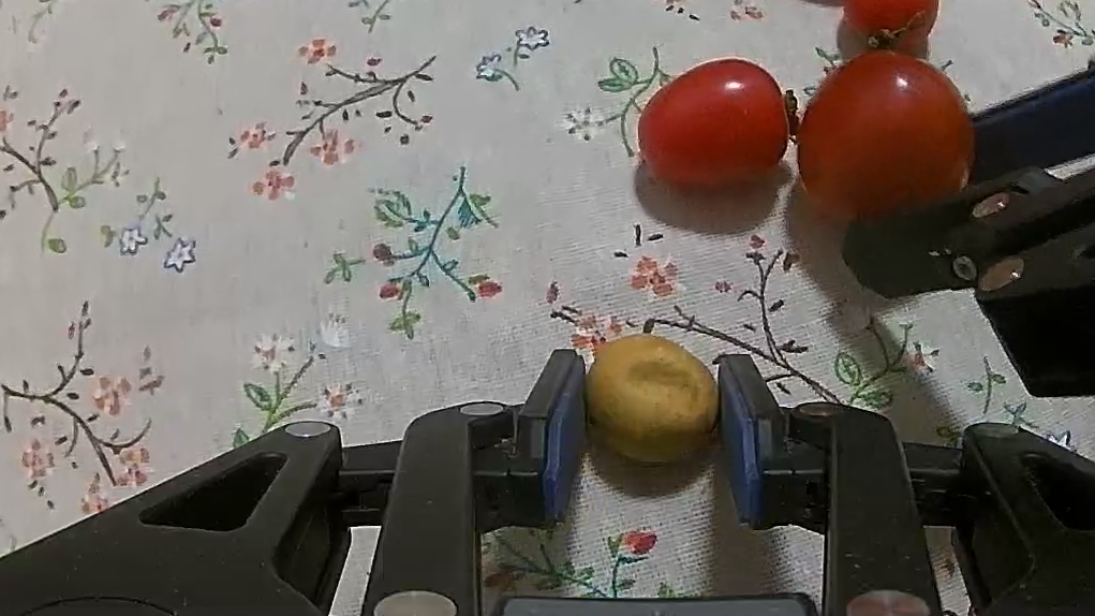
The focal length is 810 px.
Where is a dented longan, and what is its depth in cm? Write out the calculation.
Position in the image: (651, 396)
Edge pixels: (652, 334), (652, 465)
Size in pixels = 465 - 334 = 131 px
Actual size: about 2.5 cm
Depth = focal length * actual size / size in pixels = 810 * 2.5 / 131 = 15.5 cm
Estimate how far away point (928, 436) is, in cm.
16.4
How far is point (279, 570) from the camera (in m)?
0.065
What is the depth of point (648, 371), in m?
0.143
